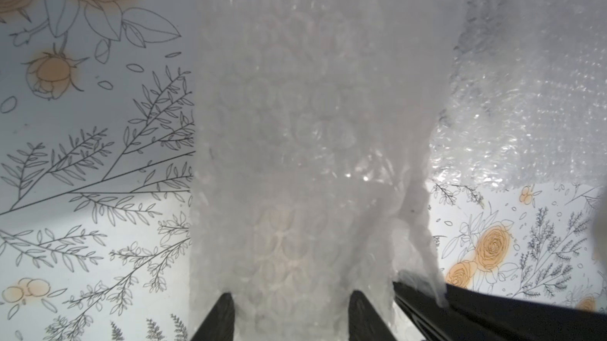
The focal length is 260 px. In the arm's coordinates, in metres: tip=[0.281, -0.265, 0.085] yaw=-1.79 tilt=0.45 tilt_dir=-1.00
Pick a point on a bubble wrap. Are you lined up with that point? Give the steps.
Bubble wrap: pixel (553, 77)
Where the gripper would land: (251, 226)
Offset right in the image ≈ 0.248 m
Offset up in the image ≈ 0.090 m
Image right, in the arm's axes = (cos(yaw), sin(yaw)) = (cos(-1.79), sin(-1.79)) = (-0.217, -0.976)
Image up, in the arm's axes = (-sin(yaw), cos(yaw)) = (0.976, -0.217)
Move = offset right * image right + offset up * image up = 0.248 * (-0.217, -0.976) + 0.090 * (0.976, -0.217) = (0.034, -0.262) m
Goal = tip + move = (0.281, -0.265) + (0.034, -0.262) = (0.315, -0.527) m
Distance to move = sqrt(0.034^2 + (-0.262)^2) = 0.264 m
Lined up (within 0.02 m)? 0.264 >= 0.02, so no
